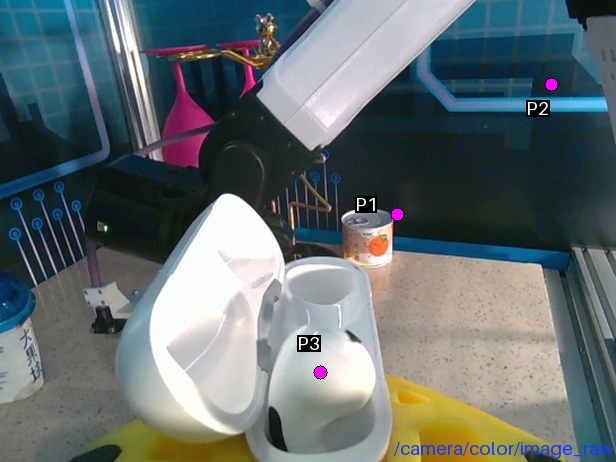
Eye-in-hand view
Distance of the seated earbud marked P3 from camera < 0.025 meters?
No.
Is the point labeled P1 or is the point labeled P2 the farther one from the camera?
It would be the point labeled P1.
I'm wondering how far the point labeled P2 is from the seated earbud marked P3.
I get 0.638 meters.
